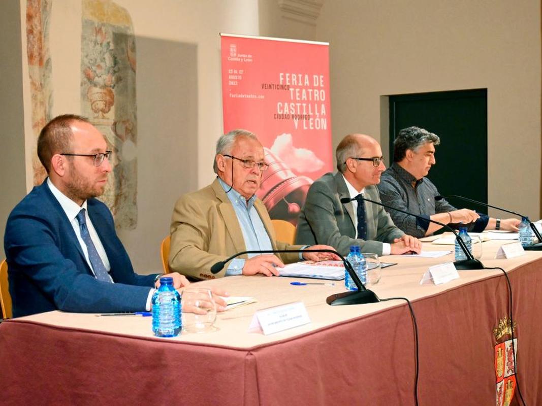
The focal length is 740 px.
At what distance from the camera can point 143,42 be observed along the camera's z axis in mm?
5349

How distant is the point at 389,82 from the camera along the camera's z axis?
692 cm

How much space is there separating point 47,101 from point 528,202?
3.96 meters

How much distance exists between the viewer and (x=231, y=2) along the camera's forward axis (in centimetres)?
626

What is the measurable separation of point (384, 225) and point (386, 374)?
6.73 ft

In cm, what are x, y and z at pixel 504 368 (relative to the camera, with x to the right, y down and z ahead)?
(82, 58, 259)

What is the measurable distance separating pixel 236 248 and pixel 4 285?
100 centimetres

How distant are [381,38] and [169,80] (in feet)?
7.68

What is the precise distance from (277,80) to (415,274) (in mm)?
3177

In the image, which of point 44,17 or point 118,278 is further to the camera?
point 44,17

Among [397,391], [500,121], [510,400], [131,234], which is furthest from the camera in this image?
[500,121]

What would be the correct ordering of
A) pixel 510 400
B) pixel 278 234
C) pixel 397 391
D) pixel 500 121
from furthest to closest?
pixel 500 121
pixel 278 234
pixel 510 400
pixel 397 391

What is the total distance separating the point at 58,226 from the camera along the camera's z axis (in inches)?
93.2

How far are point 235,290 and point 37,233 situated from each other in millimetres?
665

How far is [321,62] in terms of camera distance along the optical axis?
594 cm

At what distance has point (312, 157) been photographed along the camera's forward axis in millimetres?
5851

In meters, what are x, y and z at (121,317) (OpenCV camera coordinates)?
(-0.41, 0.31, 2.01)

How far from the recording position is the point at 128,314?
2.05m

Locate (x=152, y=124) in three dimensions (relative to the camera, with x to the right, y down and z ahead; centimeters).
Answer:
(-87, -58, 546)

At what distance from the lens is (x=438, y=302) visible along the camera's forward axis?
2.27m

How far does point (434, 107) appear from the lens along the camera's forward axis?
6888 millimetres

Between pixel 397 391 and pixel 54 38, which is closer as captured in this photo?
pixel 397 391

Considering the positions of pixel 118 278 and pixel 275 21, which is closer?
pixel 118 278
